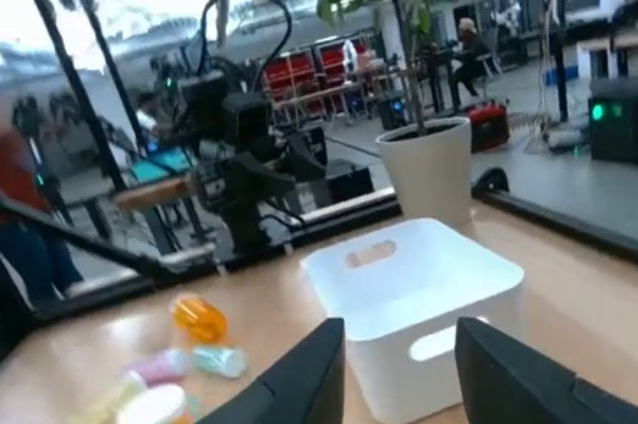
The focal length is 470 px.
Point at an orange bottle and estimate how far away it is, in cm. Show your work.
Location: (198, 316)
Endpoints: (177, 298), (221, 342)
Size in pixels = √((221 - 177)² + (342 - 298)²) = 62 px
True size ≈ 7.2 cm
Depth = focal length · true size / size in pixels = 470 · 7.2 / 62 = 54.6 cm
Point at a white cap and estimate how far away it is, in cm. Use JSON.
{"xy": [156, 405], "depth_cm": 32.0}
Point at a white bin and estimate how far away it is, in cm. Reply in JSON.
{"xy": [410, 276], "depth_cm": 50.6}
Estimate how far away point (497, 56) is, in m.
4.570
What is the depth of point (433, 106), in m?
4.657
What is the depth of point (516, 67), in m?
4.633
